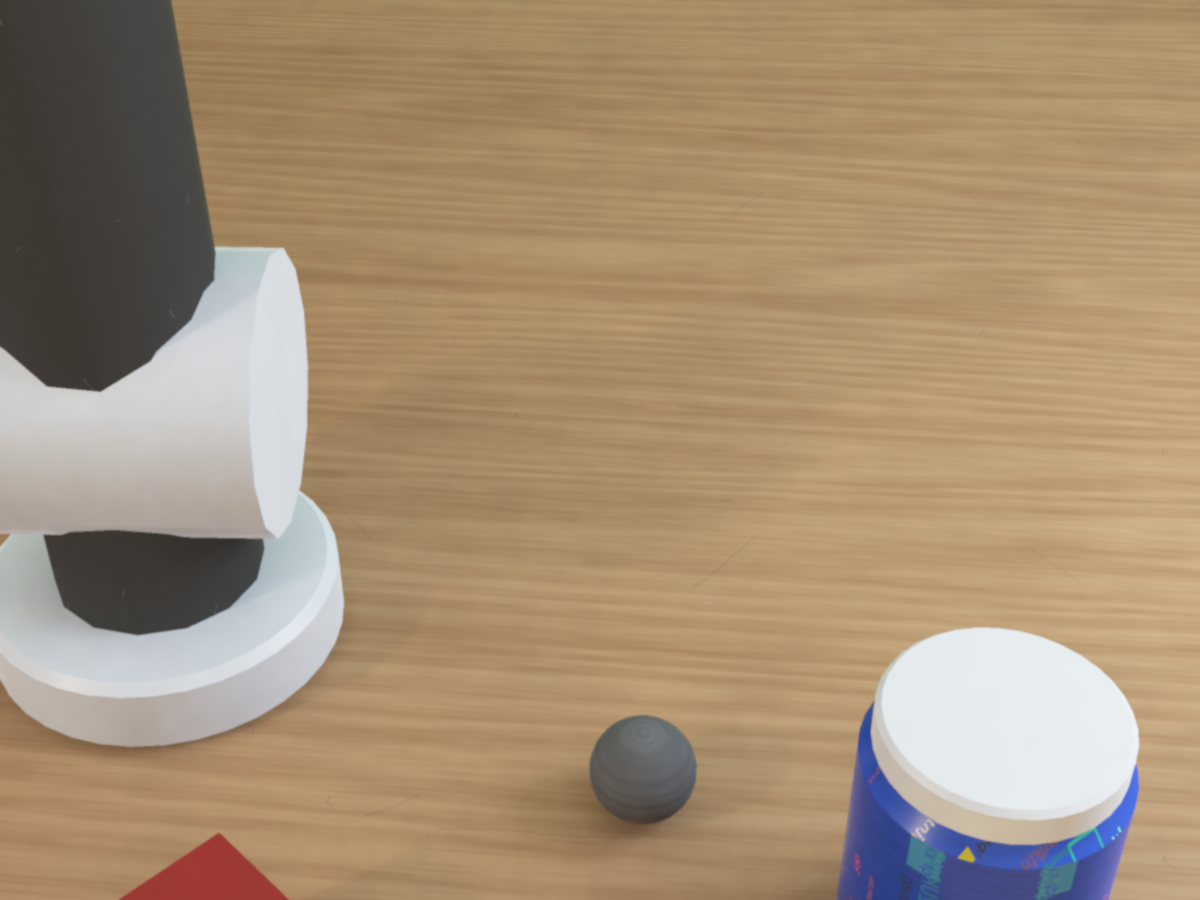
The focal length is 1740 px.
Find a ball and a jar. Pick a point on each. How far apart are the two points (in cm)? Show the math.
Ball: pixel (643, 769), depth ~ 62.3 cm
Jar: pixel (990, 775), depth ~ 51.1 cm
Gap in the image plane ~ 10.1 cm
Depth gap = 62.3 - 51.1 = 11.2 cm
Straight-line distance = sqrt(gap in the image plane**2 + depth gap**2) = sqrt(10.1**2 + 11.2**2) = 15.1 cm
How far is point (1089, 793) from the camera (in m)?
0.506
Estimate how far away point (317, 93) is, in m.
1.120
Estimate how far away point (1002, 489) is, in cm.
80.4
